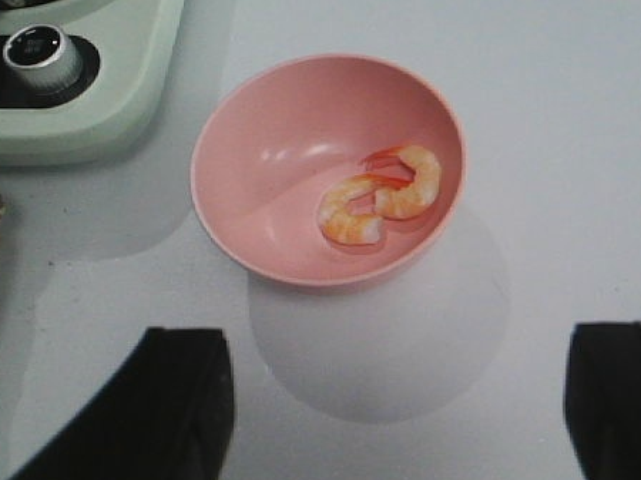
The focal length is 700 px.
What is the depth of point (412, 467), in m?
0.320
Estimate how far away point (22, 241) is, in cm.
39.0
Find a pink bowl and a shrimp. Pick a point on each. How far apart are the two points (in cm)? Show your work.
Pink bowl: pixel (295, 131), depth ~ 38.7 cm
Shrimp: pixel (399, 202), depth ~ 36.6 cm
Difference across the image ~ 6.9 cm
Depth difference = 38.7 - 36.6 = 2.1 cm
Total distance = sqrt(difference across the image**2 + depth difference**2) = sqrt(6.9**2 + 2.1**2) = 7.2 cm
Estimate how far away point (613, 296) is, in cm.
35.9
